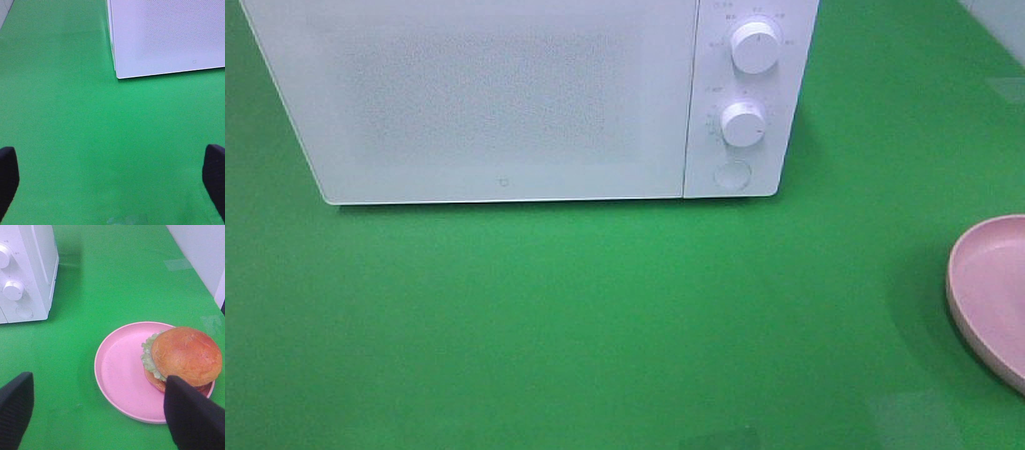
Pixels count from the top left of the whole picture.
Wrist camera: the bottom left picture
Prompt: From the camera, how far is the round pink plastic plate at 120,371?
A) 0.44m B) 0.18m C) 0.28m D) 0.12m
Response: A) 0.44m

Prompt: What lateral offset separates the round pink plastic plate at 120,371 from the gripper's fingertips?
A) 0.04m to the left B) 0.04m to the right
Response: B) 0.04m to the right

